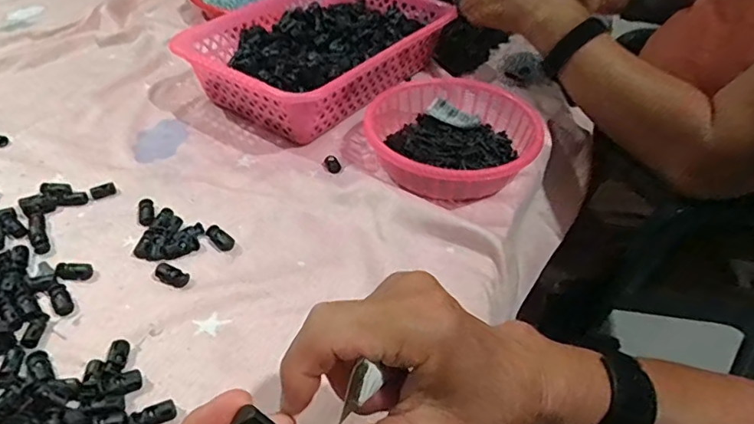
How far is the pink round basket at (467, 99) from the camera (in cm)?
54.5
